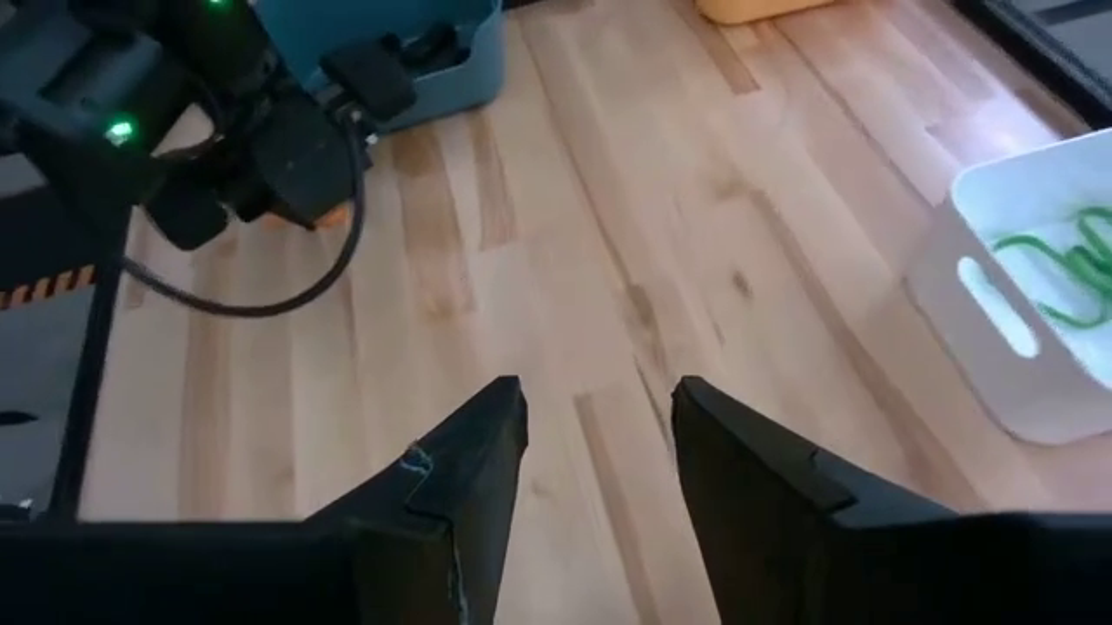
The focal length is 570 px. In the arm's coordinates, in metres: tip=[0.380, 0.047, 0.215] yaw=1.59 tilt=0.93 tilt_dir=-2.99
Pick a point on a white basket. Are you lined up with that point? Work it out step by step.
White basket: pixel (1036, 363)
Going straight down, the gripper lands at: (650, 565)
Offset right in the image ≈ 0.188 m
Offset up in the image ≈ 0.074 m
Image right, in the arm's axes = (cos(yaw), sin(yaw)) = (cos(1.59), sin(1.59)) = (-0.019, 1.000)
Image up, in the arm's axes = (-sin(yaw), cos(yaw)) = (-1.000, -0.019)
Move = offset right * image right + offset up * image up = 0.188 * (-0.019, 1.000) + 0.074 * (-1.000, -0.019) = (-0.078, 0.187) m
Target = tip + move = (0.380, 0.047) + (-0.078, 0.187) = (0.302, 0.234) m
Length of the move = sqrt((-0.078)^2 + 0.187^2) = 0.203 m
Lined up (within 0.02 m)? 0.203 >= 0.02, so no
